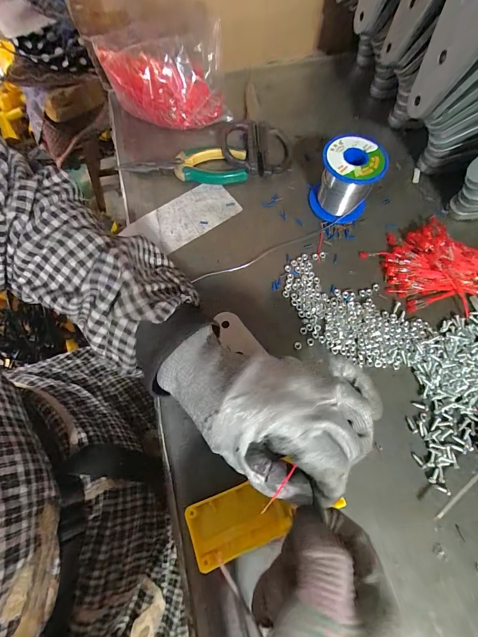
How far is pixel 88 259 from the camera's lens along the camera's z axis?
0.740ft

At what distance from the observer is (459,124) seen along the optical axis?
313mm

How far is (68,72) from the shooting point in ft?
2.633

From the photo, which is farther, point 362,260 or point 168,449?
point 362,260

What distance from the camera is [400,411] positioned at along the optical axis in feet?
0.916

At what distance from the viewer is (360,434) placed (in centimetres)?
19.1

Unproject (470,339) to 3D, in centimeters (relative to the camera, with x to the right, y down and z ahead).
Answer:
(23.3, 2.1, 30.0)

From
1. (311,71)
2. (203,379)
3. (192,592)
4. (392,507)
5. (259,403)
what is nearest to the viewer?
(259,403)

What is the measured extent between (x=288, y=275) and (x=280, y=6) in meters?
0.480

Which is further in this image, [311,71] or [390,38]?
[311,71]

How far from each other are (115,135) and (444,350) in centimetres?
46.5

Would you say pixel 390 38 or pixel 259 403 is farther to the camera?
pixel 390 38

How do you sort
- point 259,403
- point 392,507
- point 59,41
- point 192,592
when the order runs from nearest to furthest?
1. point 259,403
2. point 192,592
3. point 392,507
4. point 59,41

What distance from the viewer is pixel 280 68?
430 millimetres

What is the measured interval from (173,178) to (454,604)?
0.490 meters

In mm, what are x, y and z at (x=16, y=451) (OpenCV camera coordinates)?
(-130, 78, 174)

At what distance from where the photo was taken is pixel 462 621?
0.232 meters

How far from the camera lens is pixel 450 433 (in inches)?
10.70

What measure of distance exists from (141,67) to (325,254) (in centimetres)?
30.5

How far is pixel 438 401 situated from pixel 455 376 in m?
0.029

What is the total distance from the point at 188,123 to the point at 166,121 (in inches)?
1.09

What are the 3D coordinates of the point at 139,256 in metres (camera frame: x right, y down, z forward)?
(-0.082, -0.051, 0.245)

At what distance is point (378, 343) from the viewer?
0.975ft
